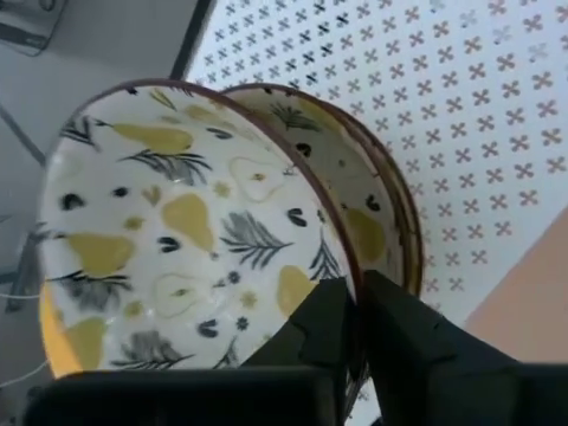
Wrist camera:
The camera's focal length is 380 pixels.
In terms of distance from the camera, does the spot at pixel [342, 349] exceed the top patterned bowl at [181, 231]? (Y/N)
N.
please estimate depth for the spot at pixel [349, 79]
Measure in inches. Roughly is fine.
~8 in.
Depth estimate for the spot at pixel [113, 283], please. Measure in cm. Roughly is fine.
~16 cm.
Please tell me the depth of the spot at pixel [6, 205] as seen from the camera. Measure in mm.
~2816 mm.
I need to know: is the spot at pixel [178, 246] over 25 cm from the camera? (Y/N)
N.
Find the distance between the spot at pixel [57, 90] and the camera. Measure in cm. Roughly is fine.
~232 cm.
